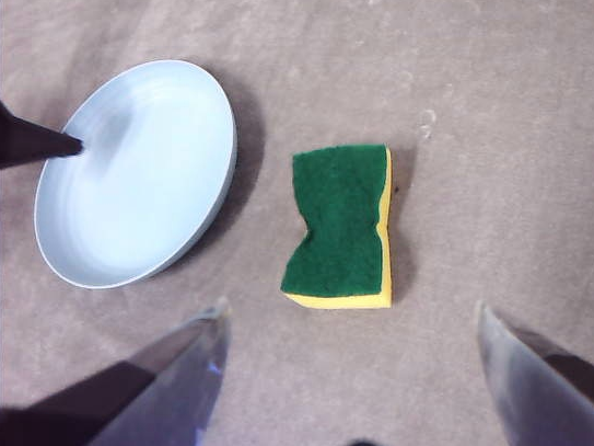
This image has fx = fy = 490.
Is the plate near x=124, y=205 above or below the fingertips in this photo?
above
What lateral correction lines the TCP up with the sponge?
1.0 centimeters left
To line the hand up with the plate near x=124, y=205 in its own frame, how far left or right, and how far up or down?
19.2 centimeters left, 6.6 centimeters down
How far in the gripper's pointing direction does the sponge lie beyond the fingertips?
approximately 14.8 centimeters
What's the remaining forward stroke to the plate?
approximately 27.4 centimeters
